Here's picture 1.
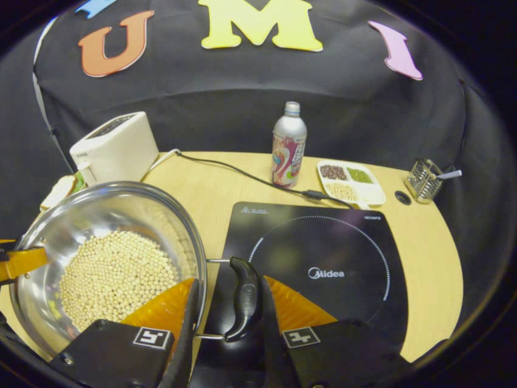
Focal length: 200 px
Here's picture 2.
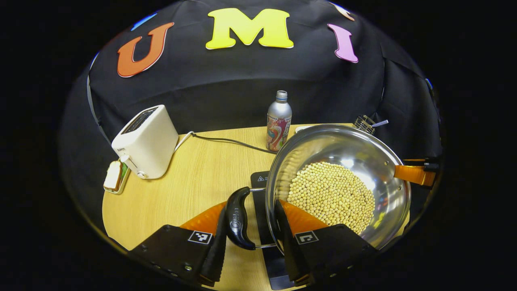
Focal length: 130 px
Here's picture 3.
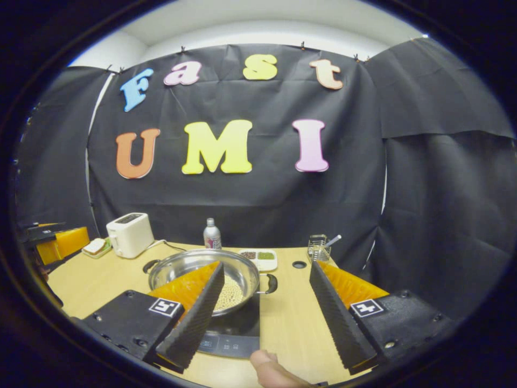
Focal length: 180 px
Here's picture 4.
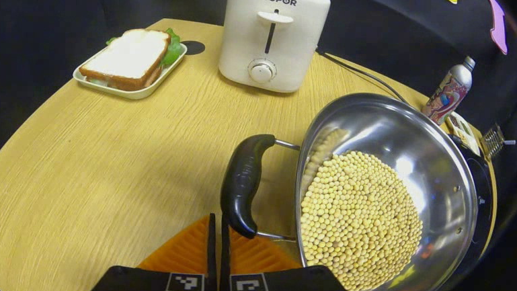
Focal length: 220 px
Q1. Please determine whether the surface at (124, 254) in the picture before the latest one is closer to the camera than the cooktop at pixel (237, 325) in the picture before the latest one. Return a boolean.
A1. false

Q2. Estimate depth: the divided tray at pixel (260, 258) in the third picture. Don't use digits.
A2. sixty-five centimetres

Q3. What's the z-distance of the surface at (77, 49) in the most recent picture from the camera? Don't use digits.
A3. thirty-four centimetres

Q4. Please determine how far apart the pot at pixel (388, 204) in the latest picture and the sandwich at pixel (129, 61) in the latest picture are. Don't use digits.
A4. thirty-four centimetres

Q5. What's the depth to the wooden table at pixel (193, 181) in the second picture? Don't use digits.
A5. twenty-eight centimetres

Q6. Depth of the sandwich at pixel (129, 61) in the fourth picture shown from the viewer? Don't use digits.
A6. twenty centimetres

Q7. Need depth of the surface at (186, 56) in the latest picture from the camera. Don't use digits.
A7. twenty-nine centimetres

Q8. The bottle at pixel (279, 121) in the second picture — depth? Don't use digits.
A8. twenty-eight centimetres

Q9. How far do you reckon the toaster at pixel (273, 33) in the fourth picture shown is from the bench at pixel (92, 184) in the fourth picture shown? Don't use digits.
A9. twenty-five centimetres

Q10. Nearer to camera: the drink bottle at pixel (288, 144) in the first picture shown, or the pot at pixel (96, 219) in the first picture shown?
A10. the pot

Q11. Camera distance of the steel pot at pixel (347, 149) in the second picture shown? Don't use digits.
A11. nineteen centimetres

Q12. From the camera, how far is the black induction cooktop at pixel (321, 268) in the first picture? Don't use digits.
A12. twenty-three centimetres

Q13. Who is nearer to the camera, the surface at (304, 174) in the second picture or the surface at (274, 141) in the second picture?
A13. the surface at (304, 174) in the second picture

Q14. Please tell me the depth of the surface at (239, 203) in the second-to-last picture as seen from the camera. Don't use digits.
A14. eighty-six centimetres

